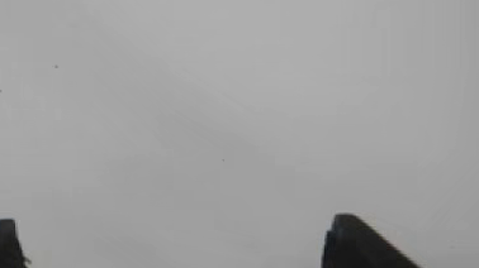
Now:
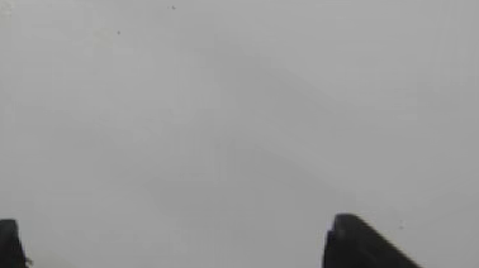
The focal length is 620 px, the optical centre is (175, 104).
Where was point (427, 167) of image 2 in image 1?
[298, 216]
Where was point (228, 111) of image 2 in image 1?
[111, 167]
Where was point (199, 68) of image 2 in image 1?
[82, 125]
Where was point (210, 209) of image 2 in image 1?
[94, 265]
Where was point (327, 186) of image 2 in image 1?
[207, 238]
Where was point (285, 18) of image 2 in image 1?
[164, 76]
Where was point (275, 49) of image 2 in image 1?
[155, 106]
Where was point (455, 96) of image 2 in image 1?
[320, 149]
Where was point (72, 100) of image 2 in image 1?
out of view
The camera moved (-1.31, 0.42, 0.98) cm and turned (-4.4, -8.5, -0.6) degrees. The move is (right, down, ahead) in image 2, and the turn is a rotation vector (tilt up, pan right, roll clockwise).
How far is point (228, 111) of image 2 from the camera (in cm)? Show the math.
Same point in image 1: (111, 167)
Lens distortion: small
Without the rotation = (111, 167) rotated by (4.4, 8.5, 0.6) degrees = (203, 119)
Parallax in x = 203 − 228 = -25 px
Pixels from centre = 203 − 175 = 28 px
Depth = (focal length × move right − pixels from centre × move ahead) / parallax = (620 × (-1.31) − 28 × 0.98) / (-25) = (-812.2 − 27.44) / (-25) = -839.64 / (-25) = 33.6 cm
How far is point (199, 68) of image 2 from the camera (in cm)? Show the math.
Same point in image 1: (82, 125)
Lens distortion: small
Without the rotation = (82, 125) rotated by (4.4, 8.5, 0.6) degrees = (175, 77)
Parallax in x = 175 − 199 = -24 px
Pixels from centre = 175 − 175 = 0 px
Depth = (focal length × move right − pixels from centre × move ahead) / parallax = (620 × (-1.31) − 0 × 0.98) / (-24) = (-812.2 − 0) / (-24) = -812.2 / (-24) = 33.8 cm
